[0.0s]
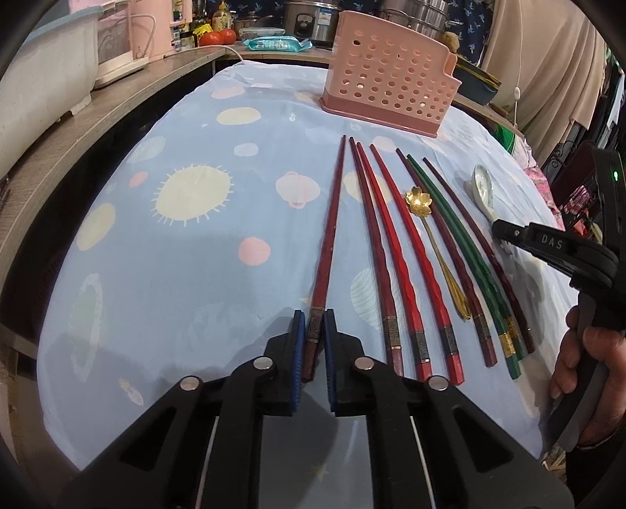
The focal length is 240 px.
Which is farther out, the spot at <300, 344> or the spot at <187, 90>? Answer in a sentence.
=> Between the spot at <187, 90> and the spot at <300, 344>, the one that lies farther from the camera is the spot at <187, 90>.
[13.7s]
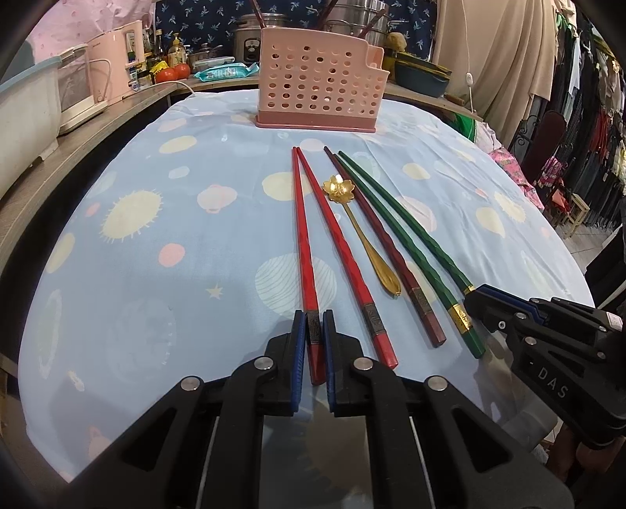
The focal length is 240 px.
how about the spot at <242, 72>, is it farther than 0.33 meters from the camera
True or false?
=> True.
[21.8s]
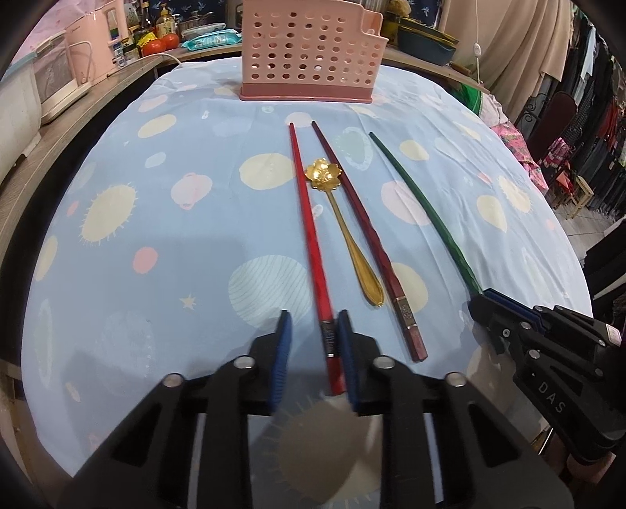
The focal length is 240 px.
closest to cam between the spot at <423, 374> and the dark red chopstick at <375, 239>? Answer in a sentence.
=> Depth-wise, of the spot at <423, 374> and the dark red chopstick at <375, 239>, the nearer is the spot at <423, 374>.
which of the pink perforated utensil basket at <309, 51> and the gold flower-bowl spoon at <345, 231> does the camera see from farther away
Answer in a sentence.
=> Of the pink perforated utensil basket at <309, 51> and the gold flower-bowl spoon at <345, 231>, the more remote from the camera is the pink perforated utensil basket.
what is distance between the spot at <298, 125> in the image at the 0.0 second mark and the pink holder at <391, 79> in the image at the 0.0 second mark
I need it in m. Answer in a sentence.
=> Taking depth into account, the spot at <298, 125> in the image at the 0.0 second mark and the pink holder at <391, 79> in the image at the 0.0 second mark are 0.138 meters apart.
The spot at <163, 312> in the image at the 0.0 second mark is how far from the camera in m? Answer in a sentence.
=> The distance between the lens and the spot at <163, 312> in the image at the 0.0 second mark is 0.113 meters.
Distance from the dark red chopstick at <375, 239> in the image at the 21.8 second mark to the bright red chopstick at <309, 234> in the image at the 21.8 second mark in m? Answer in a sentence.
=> As the crow flies, the bright red chopstick at <309, 234> in the image at the 21.8 second mark to the dark red chopstick at <375, 239> in the image at the 21.8 second mark is 0.044 meters.
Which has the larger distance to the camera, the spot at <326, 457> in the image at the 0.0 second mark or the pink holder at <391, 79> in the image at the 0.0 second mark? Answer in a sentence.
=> Comparing how far the spot at <326, 457> in the image at the 0.0 second mark and the pink holder at <391, 79> in the image at the 0.0 second mark are from the camera, the farther is the pink holder at <391, 79> in the image at the 0.0 second mark.
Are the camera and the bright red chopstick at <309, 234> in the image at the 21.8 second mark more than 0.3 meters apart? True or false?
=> False.
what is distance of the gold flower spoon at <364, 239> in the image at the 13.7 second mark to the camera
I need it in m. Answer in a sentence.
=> The z-distance from the camera to the gold flower spoon at <364, 239> in the image at the 13.7 second mark is 0.173 meters.
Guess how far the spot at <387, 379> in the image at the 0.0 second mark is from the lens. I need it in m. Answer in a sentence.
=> The distance between the lens and the spot at <387, 379> in the image at the 0.0 second mark is 0.064 meters.
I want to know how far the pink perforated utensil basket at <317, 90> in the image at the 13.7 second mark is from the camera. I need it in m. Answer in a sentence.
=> The distance between the lens and the pink perforated utensil basket at <317, 90> in the image at the 13.7 second mark is 0.268 meters.
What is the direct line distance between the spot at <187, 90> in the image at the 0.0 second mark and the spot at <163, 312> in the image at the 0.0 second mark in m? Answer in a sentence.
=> Measured point to point, the spot at <187, 90> in the image at the 0.0 second mark and the spot at <163, 312> in the image at the 0.0 second mark are 0.430 meters apart.
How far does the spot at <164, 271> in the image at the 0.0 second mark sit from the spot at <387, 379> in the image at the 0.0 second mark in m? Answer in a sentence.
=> The direct distance between the spot at <387, 379> in the image at the 0.0 second mark and the spot at <164, 271> in the image at the 0.0 second mark works out to 0.133 meters.
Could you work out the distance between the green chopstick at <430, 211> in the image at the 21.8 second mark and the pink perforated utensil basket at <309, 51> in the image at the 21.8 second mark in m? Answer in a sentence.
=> The green chopstick at <430, 211> in the image at the 21.8 second mark and the pink perforated utensil basket at <309, 51> in the image at the 21.8 second mark sit about 0.229 meters from each other.
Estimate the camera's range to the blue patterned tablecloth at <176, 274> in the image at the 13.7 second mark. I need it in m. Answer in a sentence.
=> In camera coordinates, the blue patterned tablecloth at <176, 274> in the image at the 13.7 second mark has a depth of 0.135 meters.
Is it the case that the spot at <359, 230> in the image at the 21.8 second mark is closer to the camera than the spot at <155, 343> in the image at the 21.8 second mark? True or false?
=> False.
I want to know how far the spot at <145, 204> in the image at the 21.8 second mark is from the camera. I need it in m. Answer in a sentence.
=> The photo places the spot at <145, 204> in the image at the 21.8 second mark at a depth of 0.154 meters.
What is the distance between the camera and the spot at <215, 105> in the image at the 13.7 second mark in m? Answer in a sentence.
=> From the lens, the spot at <215, 105> in the image at the 13.7 second mark is about 0.371 meters away.
